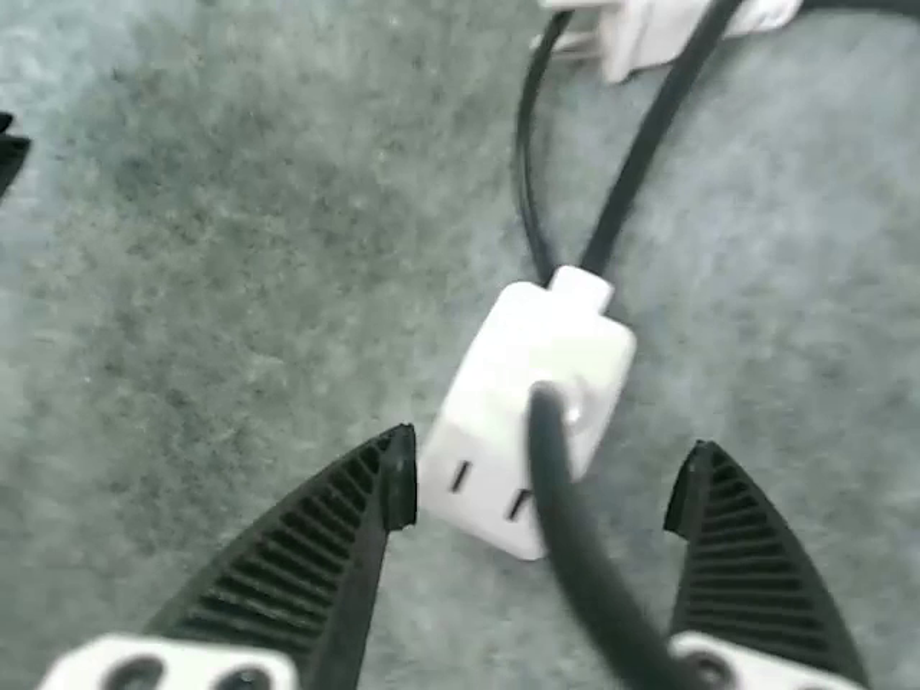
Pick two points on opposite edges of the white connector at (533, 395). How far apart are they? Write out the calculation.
Actual size ≈ 5.6 cm
Endpoints: (469, 532), (591, 275)
Size in pixels = √((591 − 469)² + (532 − 275)²) = 284 px
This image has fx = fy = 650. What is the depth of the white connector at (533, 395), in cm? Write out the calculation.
Depth = focal length × actual size / size in pixels = 650 × 5.6 / 284 = 12.8 cm
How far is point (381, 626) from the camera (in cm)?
14.5
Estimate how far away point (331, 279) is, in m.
0.15
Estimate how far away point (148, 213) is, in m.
0.15
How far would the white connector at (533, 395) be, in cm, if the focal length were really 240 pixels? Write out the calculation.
Depth = focal length × actual size / size in pixels = 240 × 5.6 / 284 = 4.7 cm
